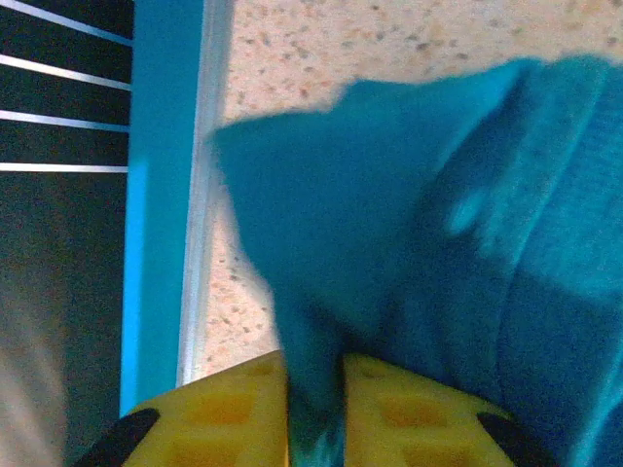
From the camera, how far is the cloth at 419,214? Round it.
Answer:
3 inches.
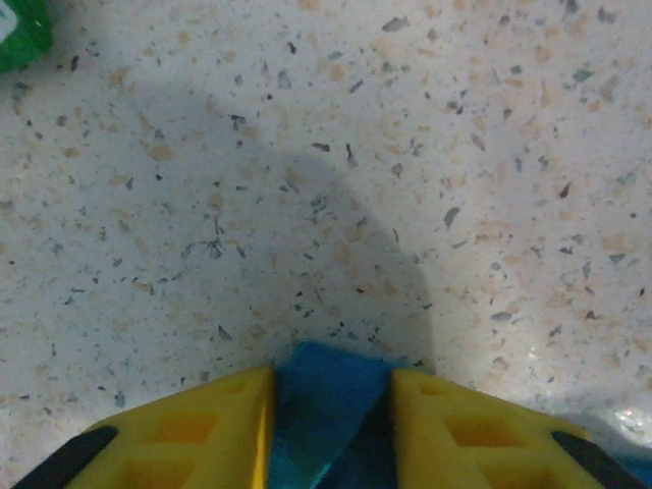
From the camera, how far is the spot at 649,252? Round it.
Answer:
3 inches.
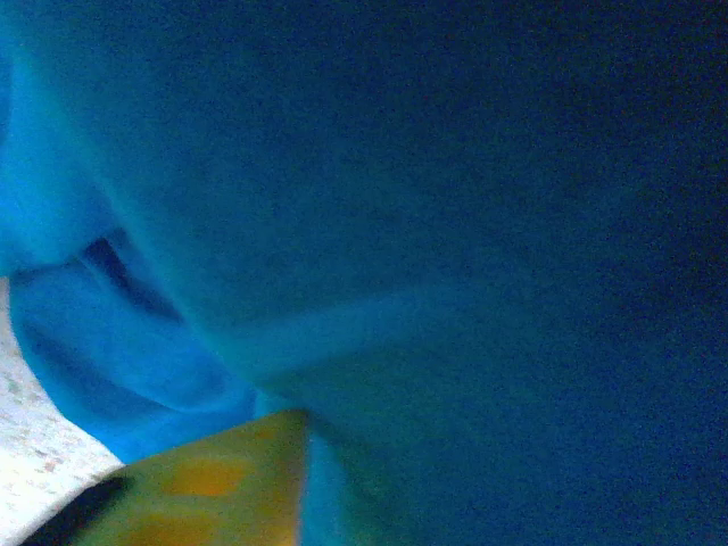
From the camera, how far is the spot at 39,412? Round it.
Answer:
8 inches.
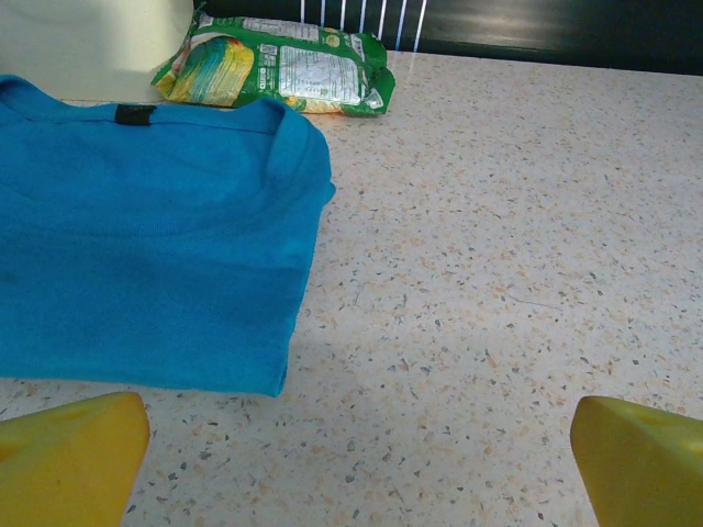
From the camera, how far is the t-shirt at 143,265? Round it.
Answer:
7 inches.
